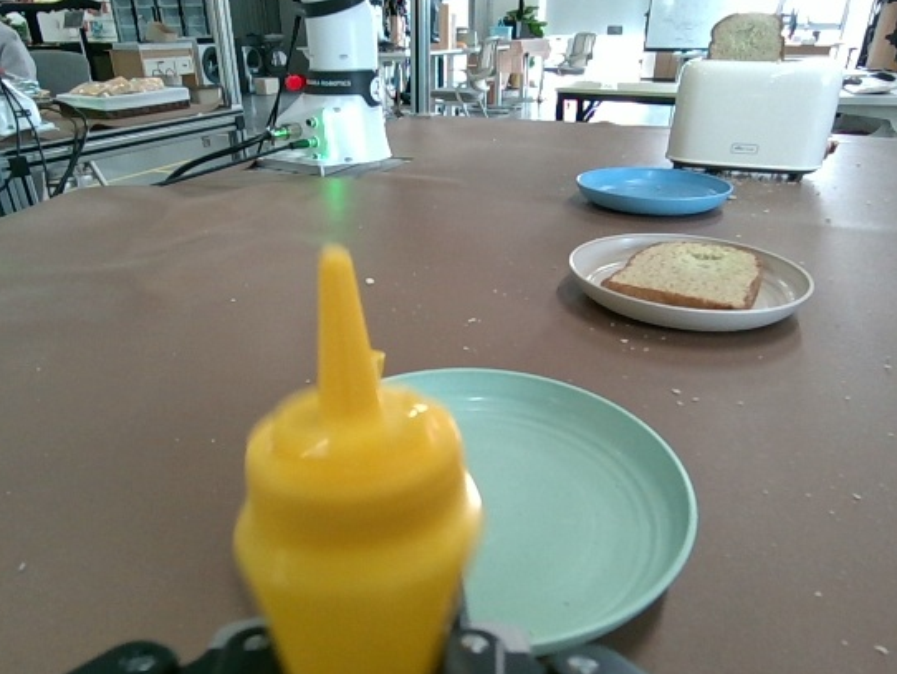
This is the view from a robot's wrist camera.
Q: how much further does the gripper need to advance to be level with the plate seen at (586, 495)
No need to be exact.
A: About 6 in
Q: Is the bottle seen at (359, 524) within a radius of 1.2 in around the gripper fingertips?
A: Nope
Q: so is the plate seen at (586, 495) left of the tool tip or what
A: Nope
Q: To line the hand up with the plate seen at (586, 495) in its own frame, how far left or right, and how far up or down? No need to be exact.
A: Right: 4 in; down: 1 in
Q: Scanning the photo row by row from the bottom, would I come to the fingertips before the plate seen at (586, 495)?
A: Yep
